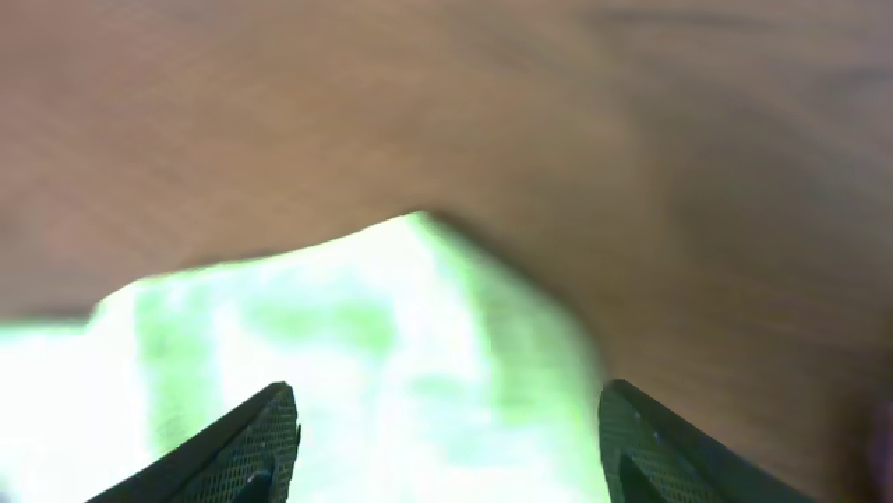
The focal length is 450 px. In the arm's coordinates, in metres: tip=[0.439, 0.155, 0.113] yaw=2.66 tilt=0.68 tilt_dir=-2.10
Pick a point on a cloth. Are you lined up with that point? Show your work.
Cloth: pixel (433, 358)
Spot straight below the gripper: (434, 389)
Offset right in the image ≈ -0.001 m
Offset up in the image ≈ 0.014 m
Image right, in the arm's axes = (cos(yaw), sin(yaw)) = (cos(2.66), sin(2.66)) = (-0.886, 0.463)
Image up, in the arm's axes = (-sin(yaw), cos(yaw)) = (-0.463, -0.886)
Move = offset right * image right + offset up * image up = -0.001 * (-0.886, 0.463) + 0.014 * (-0.463, -0.886) = (-0.006, -0.013) m
New position = tip + move = (0.439, 0.155) + (-0.006, -0.013) = (0.433, 0.142) m
Length of the move = sqrt((-0.006)^2 + (-0.013)^2) = 0.014 m
Lined up (within 0.02 m)? 0.014 < 0.02, so yes
